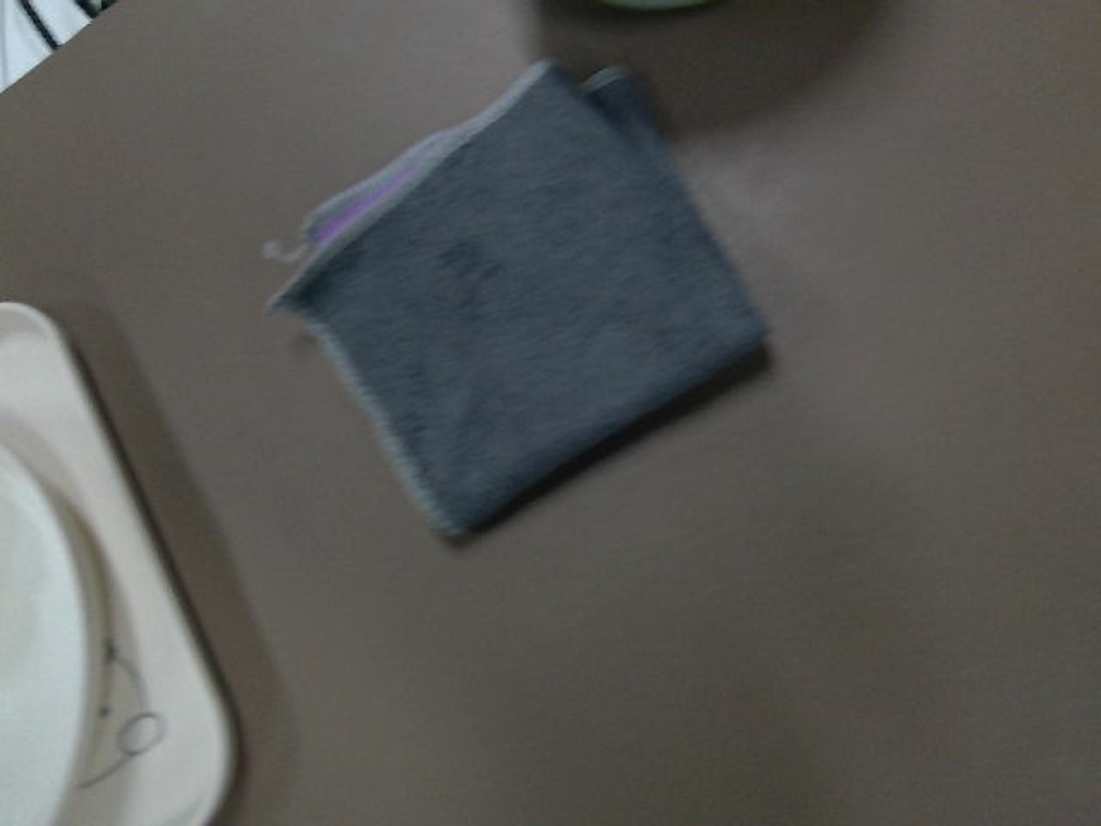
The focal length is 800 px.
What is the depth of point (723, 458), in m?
0.250
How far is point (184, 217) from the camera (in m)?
0.314
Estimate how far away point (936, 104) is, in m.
0.252
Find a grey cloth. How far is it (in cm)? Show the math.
Pixel: (523, 291)
Edge pixels: (358, 393), (682, 185)
Size in the image = sqrt((682 - 358)**2 + (393 - 185)**2) = 385 px
True size ~ 13.0 cm
Depth = focal length * true size / size in the image = 800 * 13.0 / 385 = 27.0 cm
